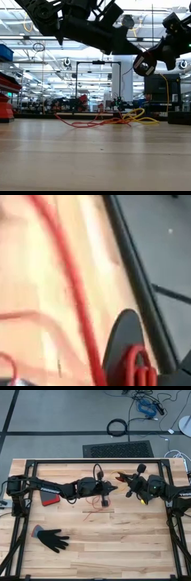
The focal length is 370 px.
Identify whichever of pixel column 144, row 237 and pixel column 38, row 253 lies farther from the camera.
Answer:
Pixel column 144, row 237 is deeper.
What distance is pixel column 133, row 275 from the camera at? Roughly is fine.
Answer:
Somewhere near 53 centimetres.
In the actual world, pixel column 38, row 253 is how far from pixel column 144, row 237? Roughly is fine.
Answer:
I'd say 219 centimetres.
